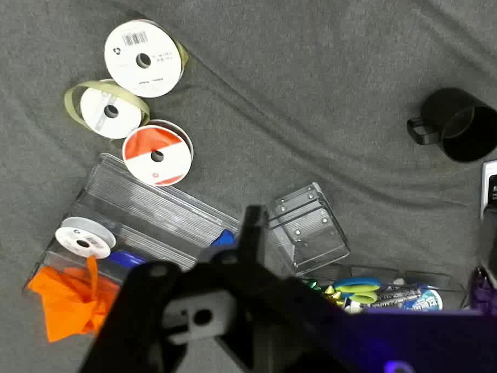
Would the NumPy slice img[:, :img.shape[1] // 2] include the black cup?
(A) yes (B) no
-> B
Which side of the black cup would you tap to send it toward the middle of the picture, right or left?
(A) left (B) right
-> B
